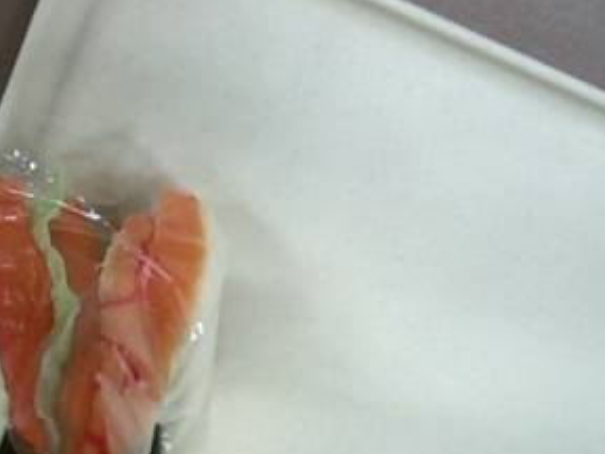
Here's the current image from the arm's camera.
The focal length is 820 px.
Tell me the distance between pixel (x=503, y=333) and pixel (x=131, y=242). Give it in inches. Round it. 4 inches.
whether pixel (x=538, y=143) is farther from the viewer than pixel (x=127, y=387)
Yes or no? Yes.
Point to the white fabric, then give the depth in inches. I can't find the white fabric in this picture.
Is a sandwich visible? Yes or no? Yes.
